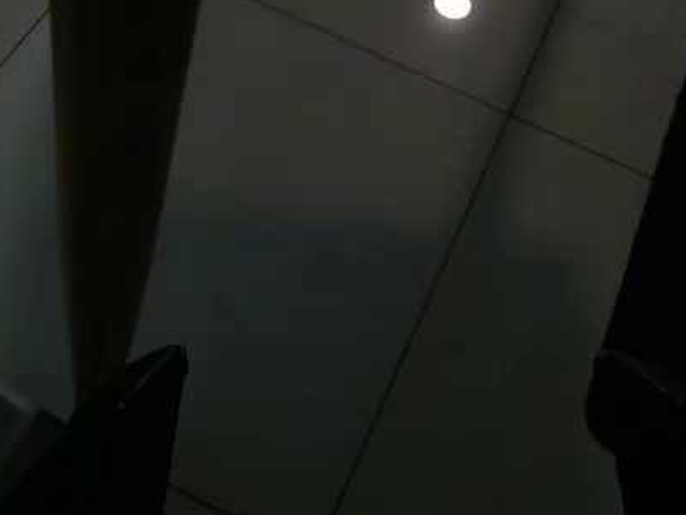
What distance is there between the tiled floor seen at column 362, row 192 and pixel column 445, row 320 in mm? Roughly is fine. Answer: 189
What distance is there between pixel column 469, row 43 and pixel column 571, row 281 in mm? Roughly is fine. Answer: 367
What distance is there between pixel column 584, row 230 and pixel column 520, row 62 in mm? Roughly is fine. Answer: 263
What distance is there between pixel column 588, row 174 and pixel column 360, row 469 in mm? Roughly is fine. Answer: 488
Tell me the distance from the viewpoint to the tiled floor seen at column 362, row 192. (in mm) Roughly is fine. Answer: 849
